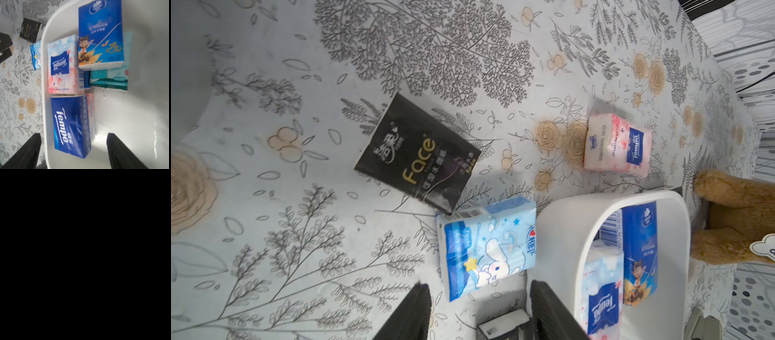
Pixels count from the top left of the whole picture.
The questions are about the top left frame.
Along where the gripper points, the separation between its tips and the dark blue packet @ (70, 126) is 2.4 centimetres.
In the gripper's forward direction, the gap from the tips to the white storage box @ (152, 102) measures 4.6 centimetres.
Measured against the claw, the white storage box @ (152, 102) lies right.
